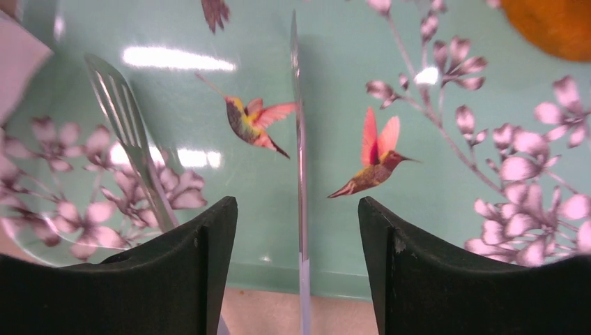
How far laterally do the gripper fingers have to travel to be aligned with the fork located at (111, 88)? 124 millimeters left
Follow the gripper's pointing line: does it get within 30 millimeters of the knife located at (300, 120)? yes
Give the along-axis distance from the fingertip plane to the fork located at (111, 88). 86 millimeters
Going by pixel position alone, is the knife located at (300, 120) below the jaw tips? no
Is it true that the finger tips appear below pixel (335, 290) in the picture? no
